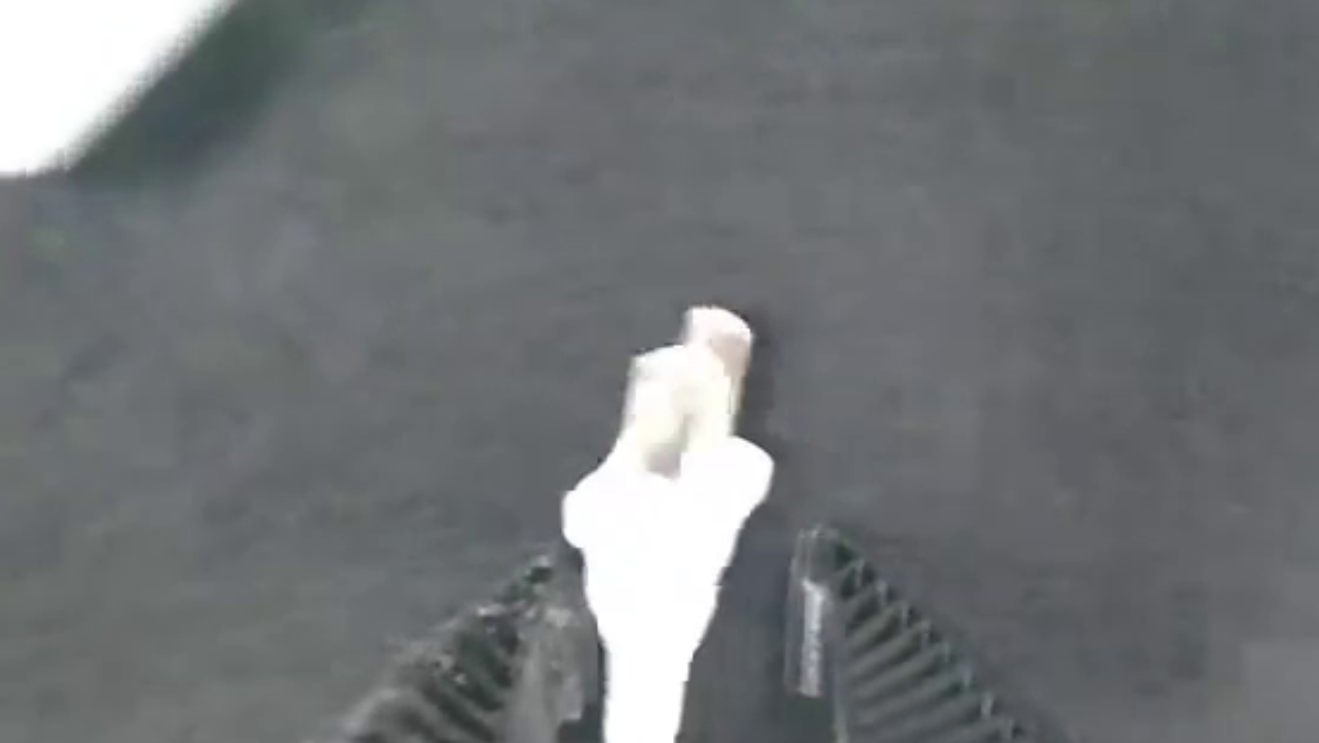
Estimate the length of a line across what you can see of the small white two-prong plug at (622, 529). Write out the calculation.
Actual size ≈ 1.8 cm
Opposite edges: (562, 508), (726, 566)
Size in the image = √((726 − 562)² + (566 − 508)²) = 174 px
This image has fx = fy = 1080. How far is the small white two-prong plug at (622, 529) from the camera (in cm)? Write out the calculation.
Distance from the camera = focal length × actual size / size in the image = 1080 × 1.8 / 174 = 11.2 cm
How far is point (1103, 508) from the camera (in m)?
0.129
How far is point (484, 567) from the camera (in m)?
0.115
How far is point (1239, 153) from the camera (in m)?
0.120
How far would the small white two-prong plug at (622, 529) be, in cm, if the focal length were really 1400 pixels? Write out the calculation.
Distance from the camera = focal length × actual size / size in the image = 1400 × 1.8 / 174 = 14.5 cm
